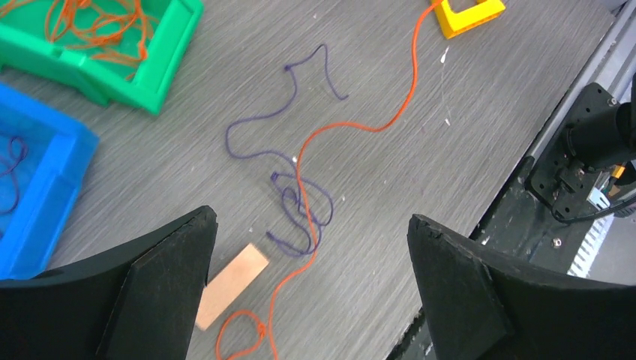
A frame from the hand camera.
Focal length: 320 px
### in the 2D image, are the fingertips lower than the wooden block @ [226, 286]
No.

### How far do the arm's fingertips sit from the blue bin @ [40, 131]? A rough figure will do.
~23 centimetres.

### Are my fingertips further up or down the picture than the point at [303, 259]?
Up.

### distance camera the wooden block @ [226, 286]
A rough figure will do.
~27 centimetres.

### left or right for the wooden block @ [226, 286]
Left.

